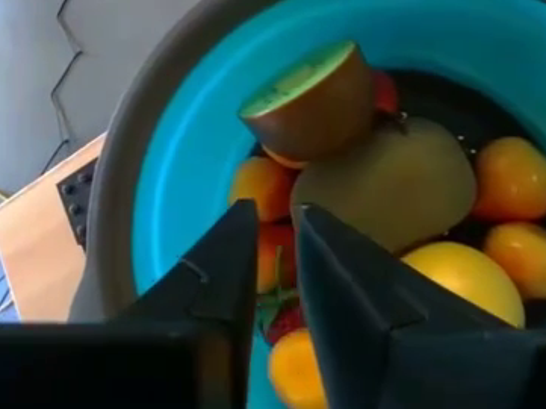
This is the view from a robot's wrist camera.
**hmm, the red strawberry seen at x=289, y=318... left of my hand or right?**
right

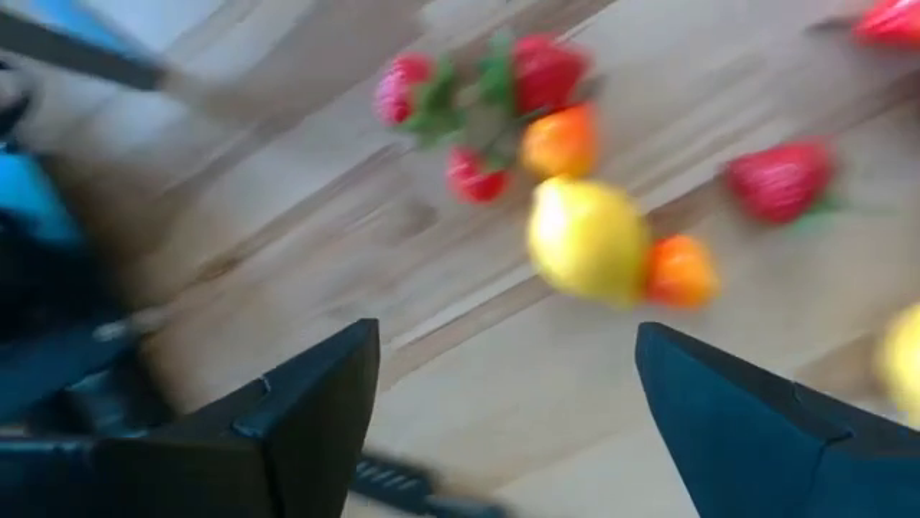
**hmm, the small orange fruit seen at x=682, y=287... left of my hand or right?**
right

